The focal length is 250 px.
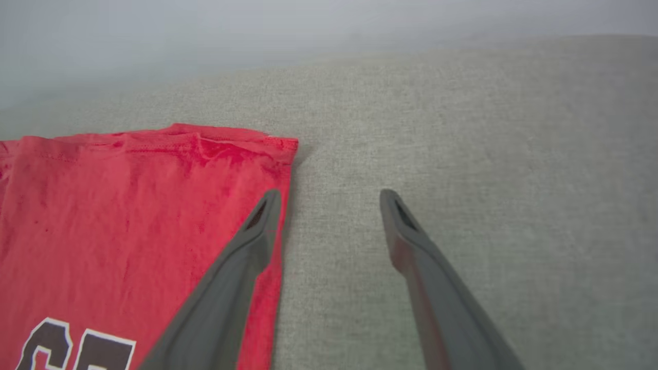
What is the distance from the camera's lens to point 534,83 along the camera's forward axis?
182mm

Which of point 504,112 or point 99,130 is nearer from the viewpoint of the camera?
point 504,112

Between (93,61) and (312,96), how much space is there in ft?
1.410

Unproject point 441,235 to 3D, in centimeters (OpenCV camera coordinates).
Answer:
(6.7, 3.0, 14.6)

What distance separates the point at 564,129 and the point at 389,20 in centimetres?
25.1

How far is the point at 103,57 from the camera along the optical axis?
38.4cm

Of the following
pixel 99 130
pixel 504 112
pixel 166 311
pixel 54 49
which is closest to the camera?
pixel 166 311

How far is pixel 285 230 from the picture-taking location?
162mm

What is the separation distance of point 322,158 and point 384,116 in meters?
0.058

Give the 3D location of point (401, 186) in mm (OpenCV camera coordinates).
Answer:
(48, 2, 162)

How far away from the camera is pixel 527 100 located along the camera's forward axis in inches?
6.93

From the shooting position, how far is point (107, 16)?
1.064 ft

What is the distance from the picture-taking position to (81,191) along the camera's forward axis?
0.660 feet

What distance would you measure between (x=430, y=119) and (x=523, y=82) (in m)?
0.079

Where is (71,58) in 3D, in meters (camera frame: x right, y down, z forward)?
(-0.418, -0.204, 0.385)

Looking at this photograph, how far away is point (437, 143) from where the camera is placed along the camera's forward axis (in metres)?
0.171

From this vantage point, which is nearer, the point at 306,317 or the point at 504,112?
the point at 306,317

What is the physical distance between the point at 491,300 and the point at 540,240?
1.79 inches

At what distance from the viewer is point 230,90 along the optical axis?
0.767ft

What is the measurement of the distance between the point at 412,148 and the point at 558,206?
0.301 ft

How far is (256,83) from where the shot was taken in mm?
233

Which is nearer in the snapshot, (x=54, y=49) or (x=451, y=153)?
(x=451, y=153)

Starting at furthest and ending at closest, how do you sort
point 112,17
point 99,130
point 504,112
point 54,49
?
1. point 54,49
2. point 112,17
3. point 99,130
4. point 504,112
